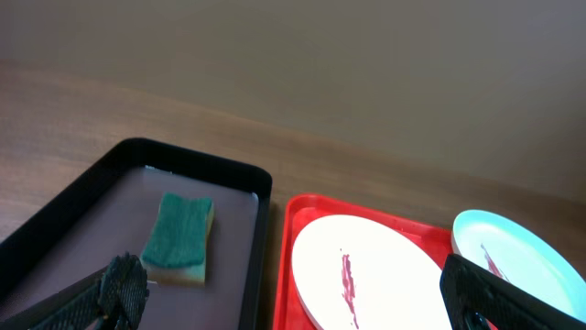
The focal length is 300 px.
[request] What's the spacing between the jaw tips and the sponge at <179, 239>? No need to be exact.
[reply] About 8 inches from the sponge at <179, 239>.
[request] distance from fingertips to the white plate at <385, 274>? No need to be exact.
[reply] The white plate at <385, 274> is 11 inches away.
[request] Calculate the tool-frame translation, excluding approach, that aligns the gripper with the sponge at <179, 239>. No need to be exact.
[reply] Move 4 inches left and 4 inches down.
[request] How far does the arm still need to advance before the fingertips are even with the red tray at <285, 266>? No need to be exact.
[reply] 6 inches more.
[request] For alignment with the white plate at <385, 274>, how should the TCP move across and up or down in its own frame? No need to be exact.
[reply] It's 4 inches right and 7 inches down.
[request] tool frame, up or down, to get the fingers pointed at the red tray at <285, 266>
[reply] Go down.
